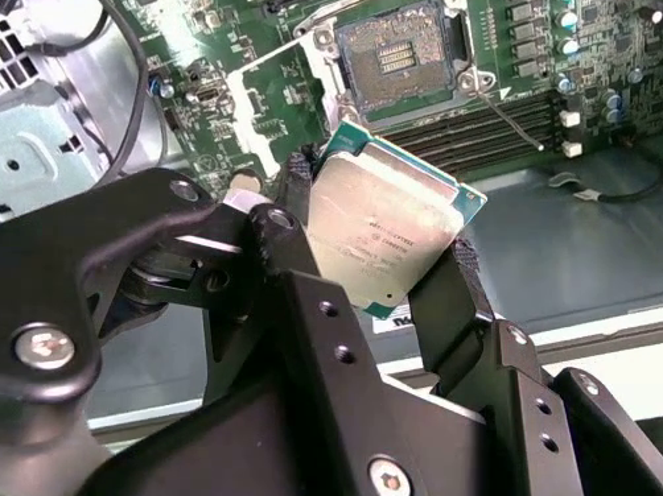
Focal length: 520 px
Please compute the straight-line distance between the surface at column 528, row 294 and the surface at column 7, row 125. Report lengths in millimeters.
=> 257 millimeters
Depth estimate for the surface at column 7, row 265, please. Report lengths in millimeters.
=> 70 millimeters
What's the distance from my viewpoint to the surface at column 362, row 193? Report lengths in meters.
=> 0.139 meters
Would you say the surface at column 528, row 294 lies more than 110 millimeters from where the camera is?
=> yes
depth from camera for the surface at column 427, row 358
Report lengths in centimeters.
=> 13.8 centimeters
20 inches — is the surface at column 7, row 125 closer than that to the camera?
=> yes
